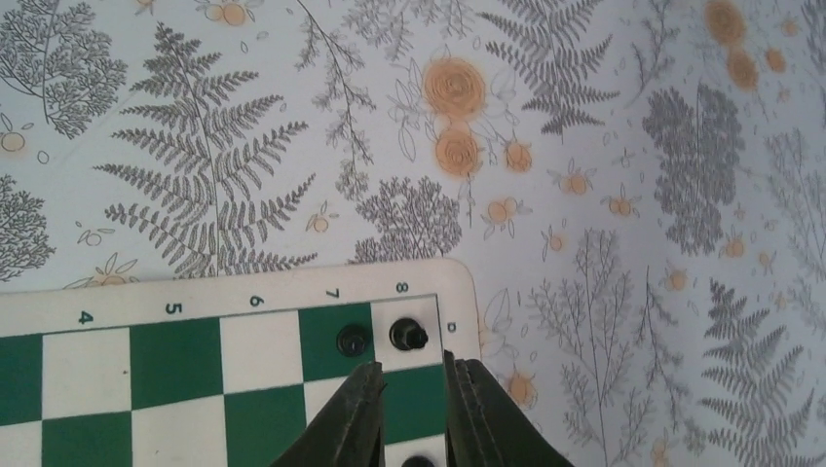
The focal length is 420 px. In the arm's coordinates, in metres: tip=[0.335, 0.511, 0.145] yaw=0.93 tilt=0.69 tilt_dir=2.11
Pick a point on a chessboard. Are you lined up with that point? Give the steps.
Chessboard: at (176, 372)
Spot straight below the gripper: (352, 348)
Offset right in the image: about -0.081 m
Offset up in the image: about -0.010 m
Image right, in the arm's axes = (cos(yaw), sin(yaw)) = (cos(0.93), sin(0.93)) = (0.598, 0.802)
Image up, in the arm's axes = (-sin(yaw), cos(yaw)) = (-0.802, 0.598)
Move = offset right * image right + offset up * image up = -0.081 * (0.598, 0.802) + (-0.010) * (-0.802, 0.598) = (-0.040, -0.071) m
Goal = tip + move = (0.335, 0.511) + (-0.040, -0.071) = (0.295, 0.440) m
Length of the move = sqrt((-0.040)^2 + (-0.071)^2) = 0.081 m
Lined up (within 0.02 m)? 0.081 >= 0.02, so no
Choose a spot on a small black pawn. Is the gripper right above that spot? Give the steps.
Small black pawn: at (408, 336)
Spot straight below the gripper: (352, 348)
Offset right in the image: about 0.026 m
Offset up in the image: about 0.007 m
Image right, in the arm's axes = (cos(yaw), sin(yaw)) = (cos(0.93), sin(0.93)) = (0.598, 0.802)
Image up, in the arm's axes = (-sin(yaw), cos(yaw)) = (-0.802, 0.598)
Move = offset right * image right + offset up * image up = 0.026 * (0.598, 0.802) + 0.007 * (-0.802, 0.598) = (0.010, 0.025) m
Goal = tip + move = (0.335, 0.511) + (0.010, 0.025) = (0.345, 0.536) m
Length of the move = sqrt(0.010^2 + 0.025^2) = 0.027 m
Lined up (within 0.02 m)? 0.027 >= 0.02, so no
